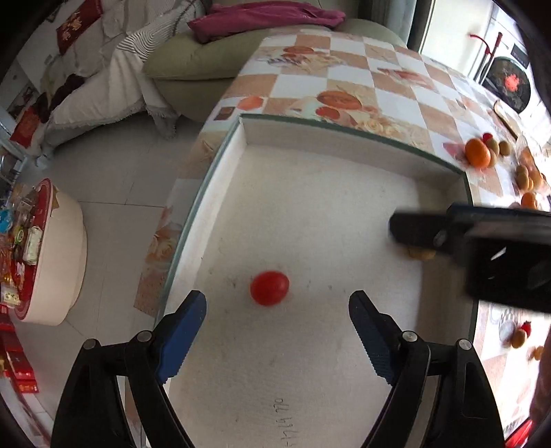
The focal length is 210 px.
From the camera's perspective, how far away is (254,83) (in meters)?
0.23

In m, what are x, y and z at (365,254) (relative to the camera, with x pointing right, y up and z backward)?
(0.063, -0.014, -0.143)

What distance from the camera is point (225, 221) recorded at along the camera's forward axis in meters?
0.16

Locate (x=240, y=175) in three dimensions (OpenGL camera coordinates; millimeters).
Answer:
(-31, 50, -173)

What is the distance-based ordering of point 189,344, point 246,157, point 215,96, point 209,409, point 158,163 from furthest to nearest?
point 158,163 > point 215,96 > point 246,157 > point 209,409 > point 189,344

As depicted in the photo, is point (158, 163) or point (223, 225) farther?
point (158, 163)

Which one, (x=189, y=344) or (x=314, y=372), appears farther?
(x=314, y=372)

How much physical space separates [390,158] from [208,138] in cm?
17.6

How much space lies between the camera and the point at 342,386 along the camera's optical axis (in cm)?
11.2

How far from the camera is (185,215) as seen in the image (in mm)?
168

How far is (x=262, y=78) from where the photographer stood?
229 millimetres

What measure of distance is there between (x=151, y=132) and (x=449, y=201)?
1.39 meters

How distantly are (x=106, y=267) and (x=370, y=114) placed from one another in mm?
1118

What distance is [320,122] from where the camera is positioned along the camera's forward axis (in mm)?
150

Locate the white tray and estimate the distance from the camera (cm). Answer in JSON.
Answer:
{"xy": [344, 145], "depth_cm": 15.9}

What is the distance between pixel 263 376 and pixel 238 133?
7.24 inches

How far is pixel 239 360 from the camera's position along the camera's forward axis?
124mm

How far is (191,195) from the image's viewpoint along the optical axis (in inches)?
6.86
